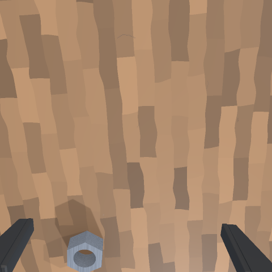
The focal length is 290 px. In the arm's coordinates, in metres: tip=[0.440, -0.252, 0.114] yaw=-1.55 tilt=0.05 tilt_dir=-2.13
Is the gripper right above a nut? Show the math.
Nut: at (82, 259)
Where the gripper would land: (125, 148)
Gap right in the image ≈ -0.031 m
Gap up in the image ≈ -0.091 m
Image right, in the arm's axes = (cos(yaw), sin(yaw)) = (cos(-1.55), sin(-1.55)) = (0.021, -1.000)
Image up, in the arm's axes = (-sin(yaw), cos(yaw)) = (1.000, 0.021)
Move = gap right × image right + gap up × image up = -0.031 × (0.021, -1.000) + (-0.091) × (1.000, 0.021) = (-0.092, 0.029) m
Goal = tip + move = (0.440, -0.252) + (-0.092, 0.029) = (0.348, -0.223) m
Distance to move = √((-0.092)² + 0.029²) = 0.096 m
Lined up (within 0.02 m)? 0.096 ≥ 0.02, so no
